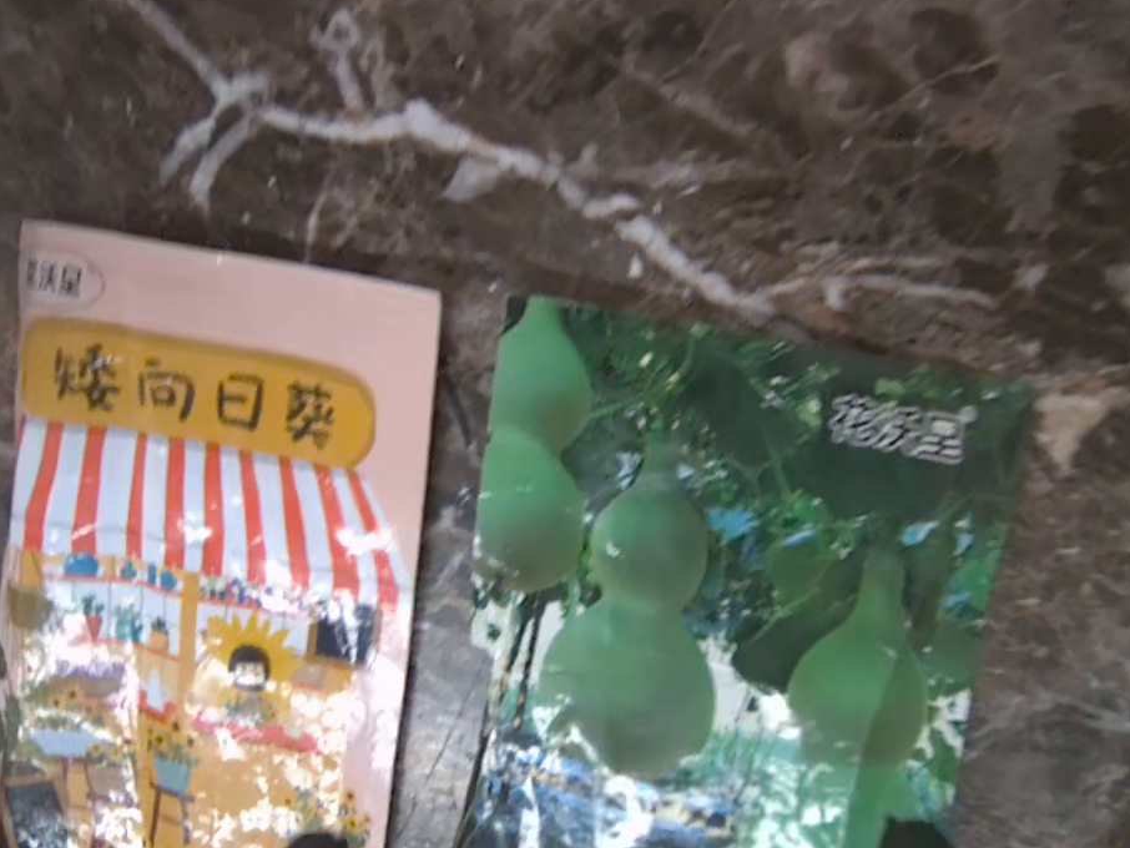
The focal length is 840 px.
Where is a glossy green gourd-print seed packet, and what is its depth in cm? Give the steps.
Location: (745, 501)
Edge pixels: (493, 697), (954, 780)
Span in the image = √((954 - 493)² + (780 - 697)²) = 468 px
Real span ≈ 10.3 cm
Distance from the camera = focal length · real span / span in the image = 840 · 10.3 / 468 = 18.5 cm
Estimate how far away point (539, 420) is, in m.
0.184
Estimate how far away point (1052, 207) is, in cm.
17.1
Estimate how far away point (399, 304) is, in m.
0.186
